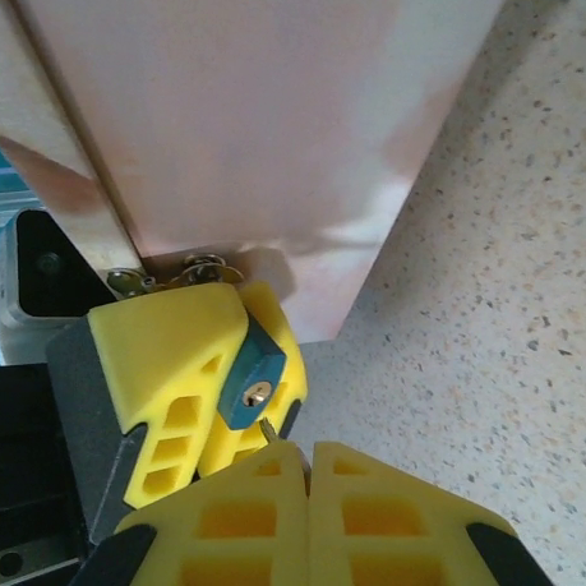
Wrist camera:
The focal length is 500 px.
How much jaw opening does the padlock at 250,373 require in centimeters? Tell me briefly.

Probably around 1.2 cm.

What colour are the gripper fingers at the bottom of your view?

Yellow with black parts

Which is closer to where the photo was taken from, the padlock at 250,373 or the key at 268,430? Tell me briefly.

The padlock, by the look of it.

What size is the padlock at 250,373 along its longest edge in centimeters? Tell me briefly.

2.6 cm or so.

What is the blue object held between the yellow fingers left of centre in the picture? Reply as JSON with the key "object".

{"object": "padlock"}

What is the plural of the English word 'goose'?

The plural of 'goose' is 'geese'.

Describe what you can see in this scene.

Yellow gripper fingers hold a blue padlock near metal hardware on a pale wooden panel, while another pair of yellow fingers holds a small key pointed towards it. A light speckled surface fills the right side of the view.

